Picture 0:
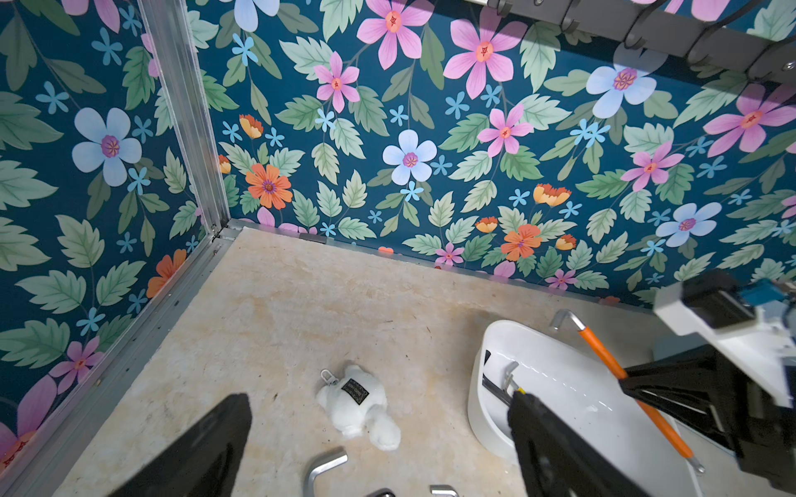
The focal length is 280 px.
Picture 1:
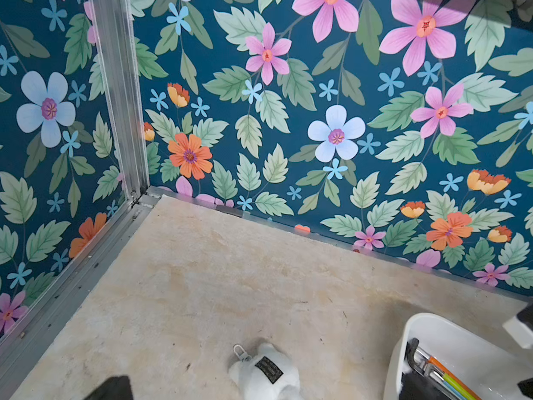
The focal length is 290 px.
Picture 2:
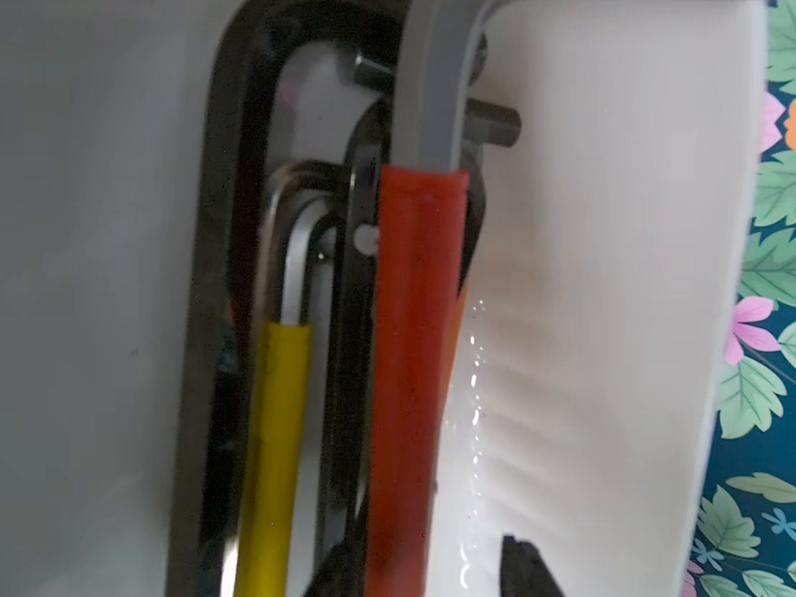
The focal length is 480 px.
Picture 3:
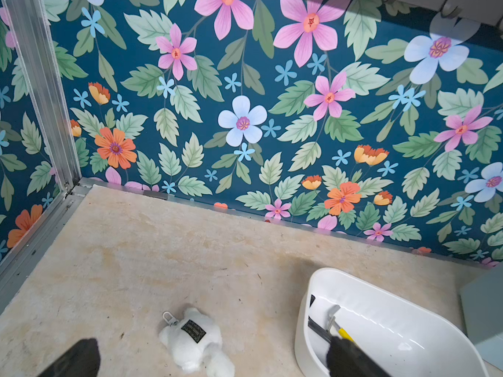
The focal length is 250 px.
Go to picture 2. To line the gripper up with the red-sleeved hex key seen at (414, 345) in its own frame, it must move 0.044m up.
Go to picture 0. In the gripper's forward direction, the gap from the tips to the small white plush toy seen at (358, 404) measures 0.144m.
